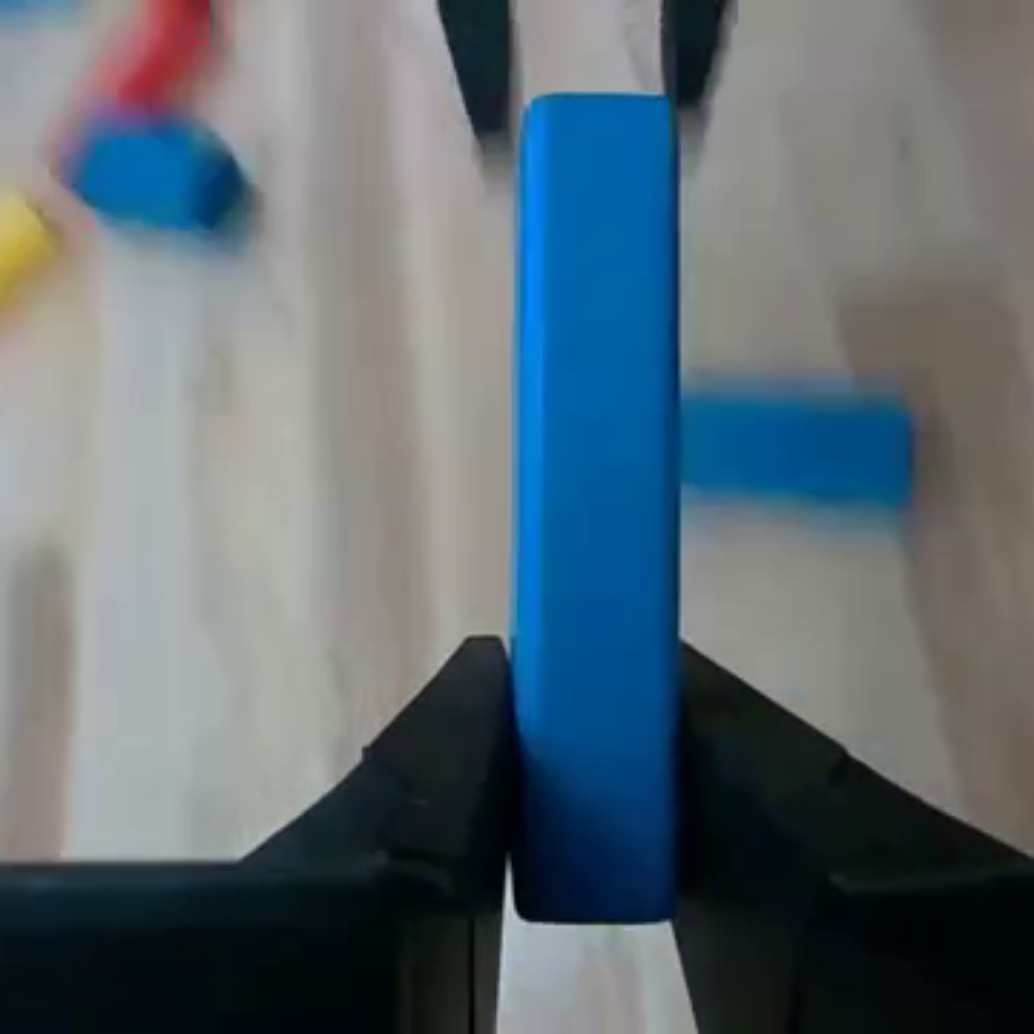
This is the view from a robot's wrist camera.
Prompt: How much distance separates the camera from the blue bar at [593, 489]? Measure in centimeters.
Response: Around 8 centimeters.

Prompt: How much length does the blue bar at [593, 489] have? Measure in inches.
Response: I'd say 3 inches.

